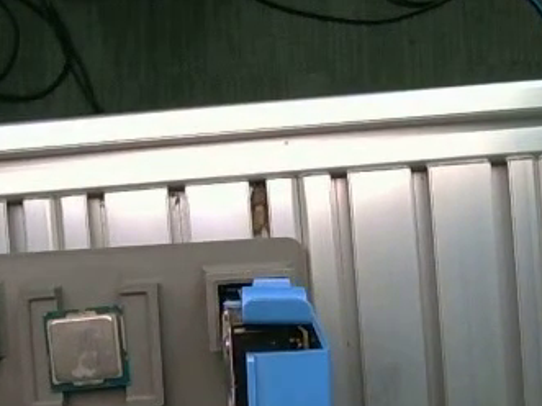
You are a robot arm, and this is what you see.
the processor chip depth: 0.29 m.
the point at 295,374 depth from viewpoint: 0.16 m.
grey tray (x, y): 148,272
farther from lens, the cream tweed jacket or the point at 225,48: Not found.
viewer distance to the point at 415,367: 0.32 m.
